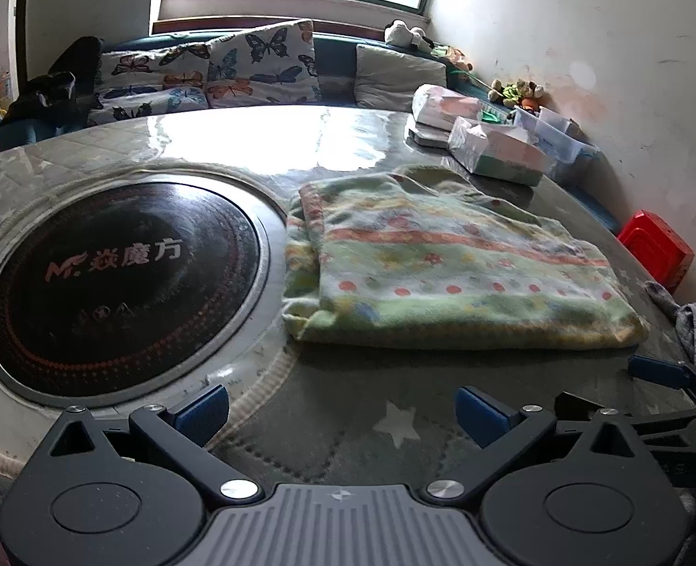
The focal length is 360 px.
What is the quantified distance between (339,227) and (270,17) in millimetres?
2243

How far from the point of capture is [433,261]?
0.755ft

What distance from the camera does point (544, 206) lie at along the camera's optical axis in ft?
1.347

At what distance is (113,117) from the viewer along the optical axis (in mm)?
1188

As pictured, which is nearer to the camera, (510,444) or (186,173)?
(510,444)

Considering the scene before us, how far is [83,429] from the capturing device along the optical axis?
0.070m

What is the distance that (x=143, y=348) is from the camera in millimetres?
170

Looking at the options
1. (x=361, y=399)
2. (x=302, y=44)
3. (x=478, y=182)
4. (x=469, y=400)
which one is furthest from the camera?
(x=302, y=44)

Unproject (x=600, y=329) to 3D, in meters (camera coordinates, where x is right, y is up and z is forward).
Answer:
(0.199, -0.034, 0.225)

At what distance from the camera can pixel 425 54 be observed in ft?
6.154

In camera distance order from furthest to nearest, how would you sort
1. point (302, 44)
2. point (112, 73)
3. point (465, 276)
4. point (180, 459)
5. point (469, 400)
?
1. point (302, 44)
2. point (112, 73)
3. point (465, 276)
4. point (469, 400)
5. point (180, 459)

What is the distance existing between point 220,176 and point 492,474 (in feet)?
1.084

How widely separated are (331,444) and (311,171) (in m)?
0.271

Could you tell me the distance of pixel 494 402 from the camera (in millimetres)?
112

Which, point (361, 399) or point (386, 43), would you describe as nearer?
point (361, 399)

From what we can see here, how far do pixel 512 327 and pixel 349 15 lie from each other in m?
2.777

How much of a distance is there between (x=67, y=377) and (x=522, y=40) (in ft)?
8.090

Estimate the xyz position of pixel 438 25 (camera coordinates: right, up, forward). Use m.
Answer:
(0.729, 2.084, 2.232)

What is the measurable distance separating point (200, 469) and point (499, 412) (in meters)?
0.091

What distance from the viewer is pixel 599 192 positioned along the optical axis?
1.429 metres

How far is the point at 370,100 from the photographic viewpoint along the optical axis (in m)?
1.741

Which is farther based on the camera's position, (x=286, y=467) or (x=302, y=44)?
(x=302, y=44)

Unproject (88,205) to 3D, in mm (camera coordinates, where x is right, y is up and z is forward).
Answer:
(-238, 76, 256)
